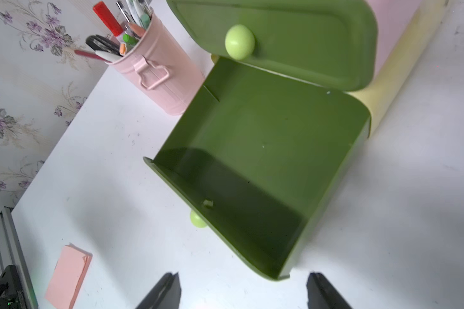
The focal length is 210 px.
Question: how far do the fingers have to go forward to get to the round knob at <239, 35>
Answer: 125mm ahead.

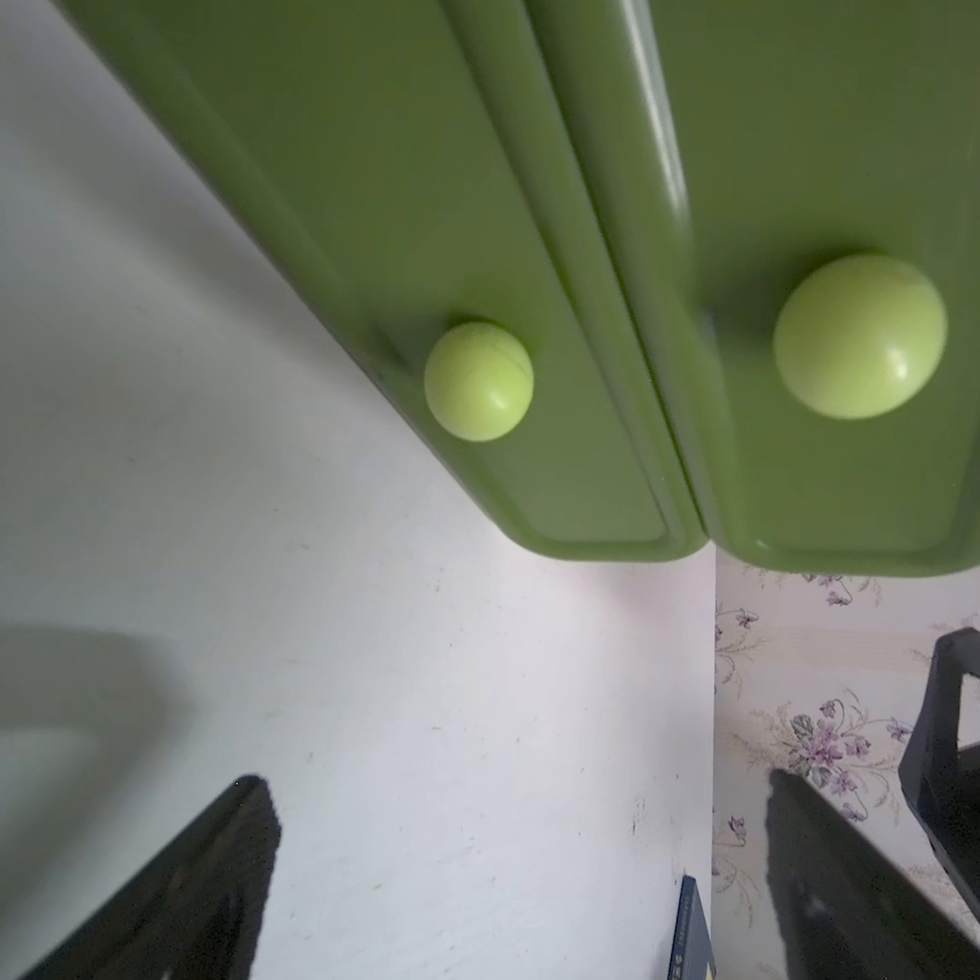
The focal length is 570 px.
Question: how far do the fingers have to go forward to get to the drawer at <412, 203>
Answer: 47mm ahead.

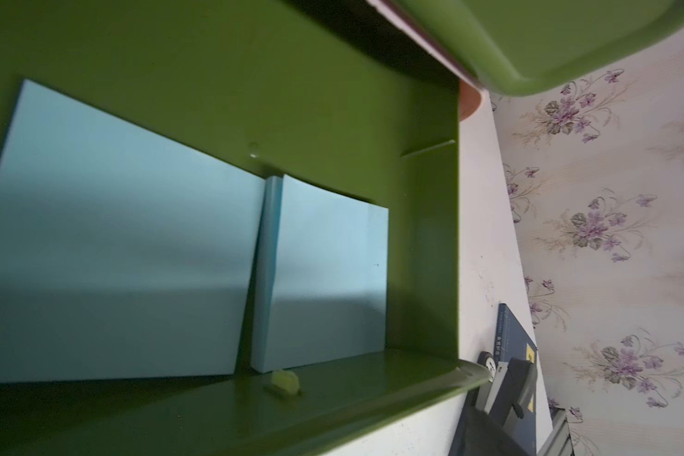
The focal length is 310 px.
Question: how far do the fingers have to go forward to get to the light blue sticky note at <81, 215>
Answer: 35mm ahead.

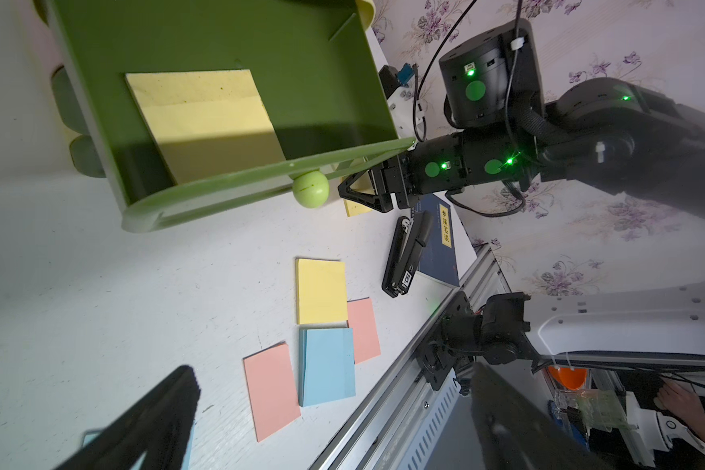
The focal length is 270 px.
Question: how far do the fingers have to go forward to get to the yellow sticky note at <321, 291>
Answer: 228mm ahead.

